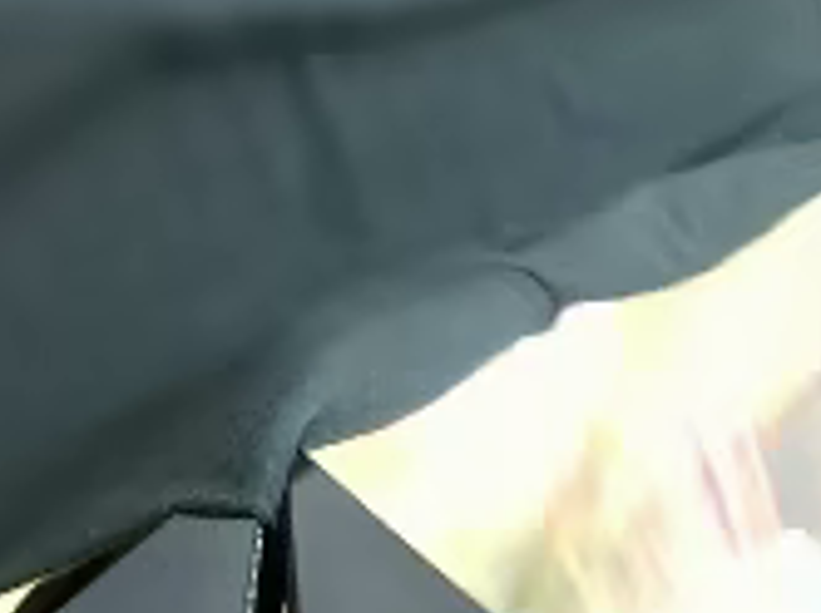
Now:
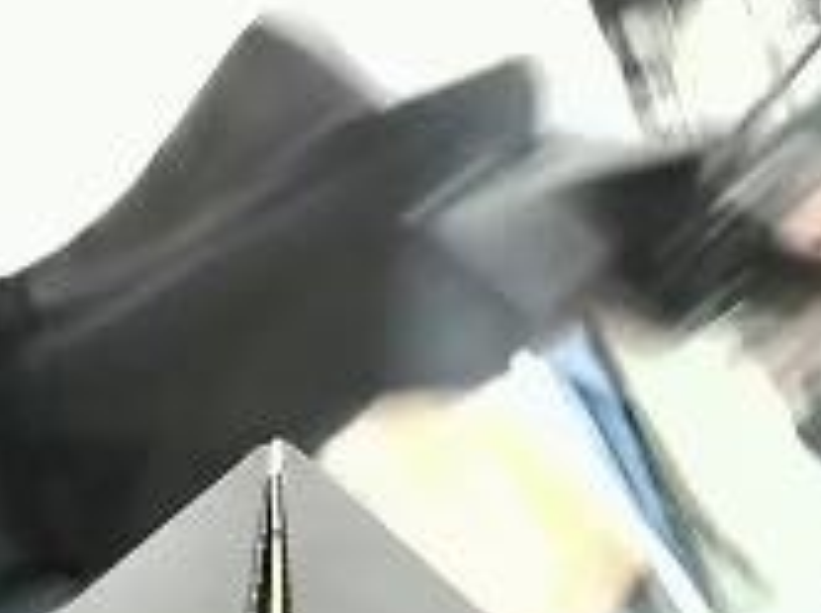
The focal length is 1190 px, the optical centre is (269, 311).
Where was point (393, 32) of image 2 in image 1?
out of view
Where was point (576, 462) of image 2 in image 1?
out of view
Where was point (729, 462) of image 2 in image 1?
out of view
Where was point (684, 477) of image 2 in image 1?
out of view
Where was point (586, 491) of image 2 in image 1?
out of view
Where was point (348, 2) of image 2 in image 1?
out of view
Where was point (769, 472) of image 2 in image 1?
out of view
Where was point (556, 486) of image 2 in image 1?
out of view
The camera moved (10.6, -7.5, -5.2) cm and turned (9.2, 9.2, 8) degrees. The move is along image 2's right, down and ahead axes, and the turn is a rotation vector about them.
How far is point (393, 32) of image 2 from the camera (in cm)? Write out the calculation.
Match in image 1: out of view, so can't triangulate
Depth by eye ≈ 84.4 cm
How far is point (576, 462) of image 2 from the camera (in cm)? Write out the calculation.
Match in image 1: out of view, so can't triangulate
Depth by eye ≈ 85.6 cm
